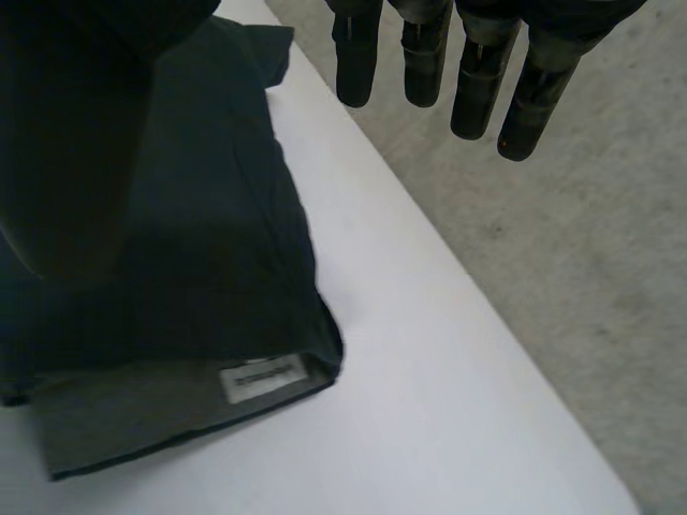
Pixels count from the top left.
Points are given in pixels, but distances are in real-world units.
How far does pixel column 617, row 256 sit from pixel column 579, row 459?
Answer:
It comes to 270 millimeters.
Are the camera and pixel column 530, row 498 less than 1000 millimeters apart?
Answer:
Yes.
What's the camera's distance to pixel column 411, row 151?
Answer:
The depth is 681 millimeters.
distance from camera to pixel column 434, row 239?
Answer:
Around 645 millimeters.
